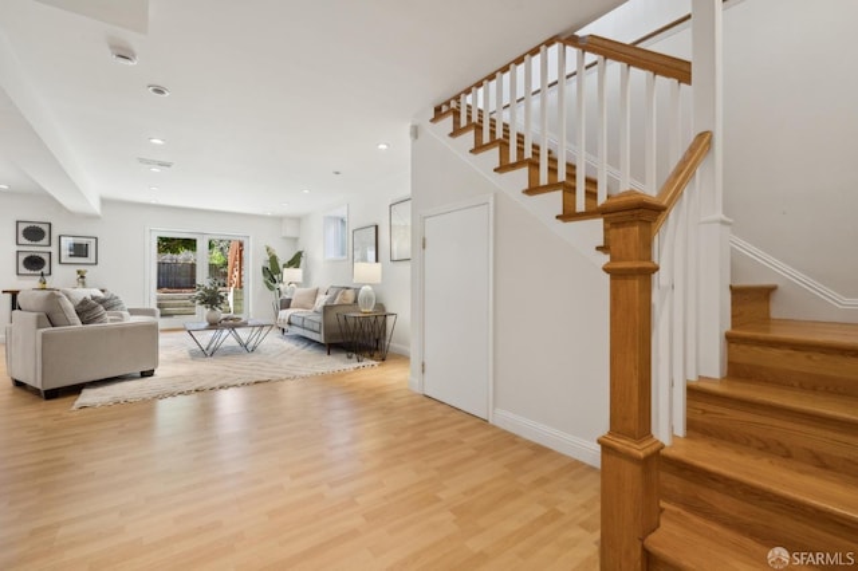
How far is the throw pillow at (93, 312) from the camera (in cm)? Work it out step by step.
Opposite edges: (75, 311), (106, 311)
True size ~ 31.3 cm
Size in the image = 106 - 75 = 31 px
Focal length ~ 380 px
Depth = focal length * true size / size in the image = 380 * 31.3 / 31 = 383.7 cm
